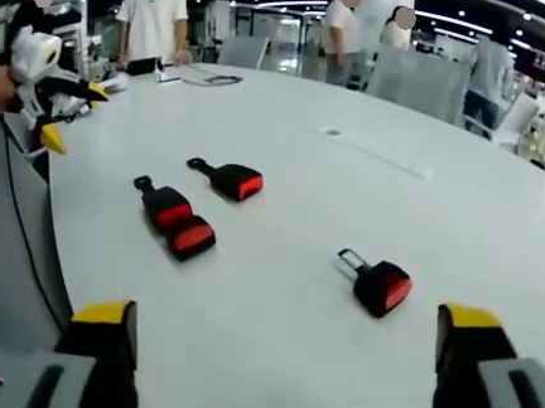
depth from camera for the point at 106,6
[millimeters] around 4041mm
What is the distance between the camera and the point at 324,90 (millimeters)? around 1077mm
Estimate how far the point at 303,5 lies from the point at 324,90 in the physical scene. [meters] around 5.949m
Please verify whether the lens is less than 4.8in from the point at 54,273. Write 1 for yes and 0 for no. 0
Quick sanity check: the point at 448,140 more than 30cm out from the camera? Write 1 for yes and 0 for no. 1
